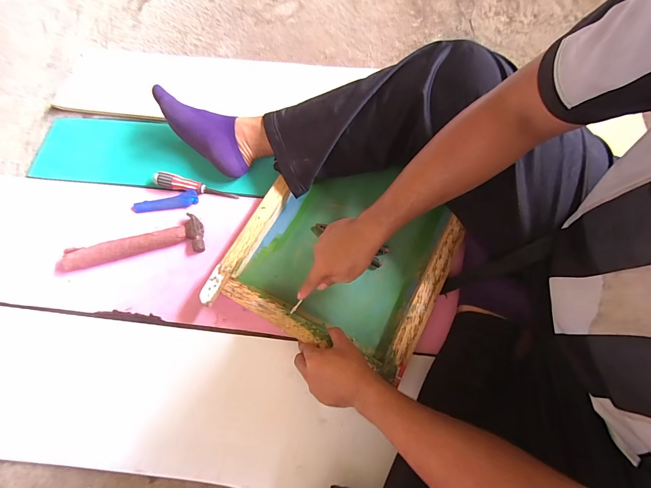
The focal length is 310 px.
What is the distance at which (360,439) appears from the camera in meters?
0.505

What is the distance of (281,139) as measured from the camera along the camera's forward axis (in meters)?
0.602

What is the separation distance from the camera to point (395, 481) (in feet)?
1.338

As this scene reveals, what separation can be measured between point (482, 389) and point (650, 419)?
21.8 cm

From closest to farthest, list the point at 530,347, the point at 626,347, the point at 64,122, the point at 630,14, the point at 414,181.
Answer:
the point at 630,14, the point at 626,347, the point at 414,181, the point at 530,347, the point at 64,122

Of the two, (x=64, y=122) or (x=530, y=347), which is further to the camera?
(x=64, y=122)

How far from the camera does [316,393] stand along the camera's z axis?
46.3cm

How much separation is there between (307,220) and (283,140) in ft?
0.533

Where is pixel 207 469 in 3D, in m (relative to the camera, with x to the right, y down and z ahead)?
(-0.188, 0.360, 0.494)

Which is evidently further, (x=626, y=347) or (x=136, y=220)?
(x=136, y=220)

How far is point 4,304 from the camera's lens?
0.577 meters

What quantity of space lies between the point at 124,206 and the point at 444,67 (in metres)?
0.648

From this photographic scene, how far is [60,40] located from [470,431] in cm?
121.8

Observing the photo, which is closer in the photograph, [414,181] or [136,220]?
[414,181]

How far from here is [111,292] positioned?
59.3 centimetres

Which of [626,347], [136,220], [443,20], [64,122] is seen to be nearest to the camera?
[626,347]

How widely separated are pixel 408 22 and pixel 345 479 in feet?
3.245

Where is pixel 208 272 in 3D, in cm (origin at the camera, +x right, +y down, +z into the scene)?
(-23.0, 5.7, 61.0)

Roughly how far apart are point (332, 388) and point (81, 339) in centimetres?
47.6

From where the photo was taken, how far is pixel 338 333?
506mm

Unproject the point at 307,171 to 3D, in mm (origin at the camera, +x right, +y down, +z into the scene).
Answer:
(-33, -136, 580)

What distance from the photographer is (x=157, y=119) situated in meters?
0.714

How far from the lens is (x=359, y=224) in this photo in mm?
454
